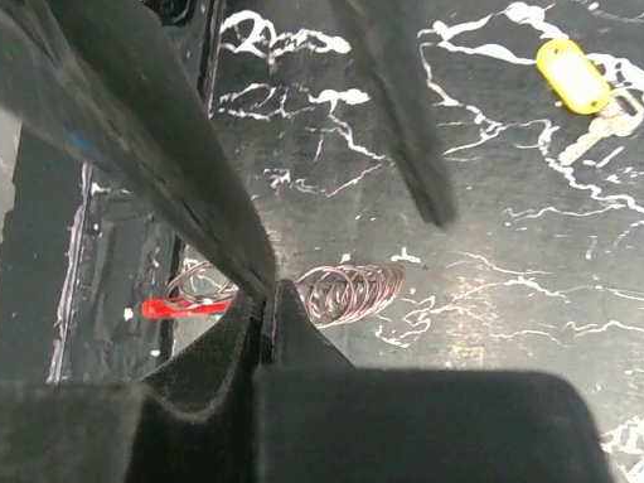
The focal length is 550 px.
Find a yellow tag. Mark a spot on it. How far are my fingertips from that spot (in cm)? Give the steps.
Where the fingertips would meet: at (266, 291), depth ≈ 14.9 cm
Yellow tag: at (575, 78), depth ≈ 30.5 cm
Forward = object depth − fingertip depth = 30.5 − 14.9 = 15.6 cm
Right of the fingertips ≈ 16.5 cm
Down from the fingertips ≈ -10.0 cm
Total distance = √(forward² + right² + down²) = √(15.6² + 16.5² + (-10.0)²) = 24.8 cm
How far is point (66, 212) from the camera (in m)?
0.352
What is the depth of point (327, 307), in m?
0.316
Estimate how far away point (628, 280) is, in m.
0.298
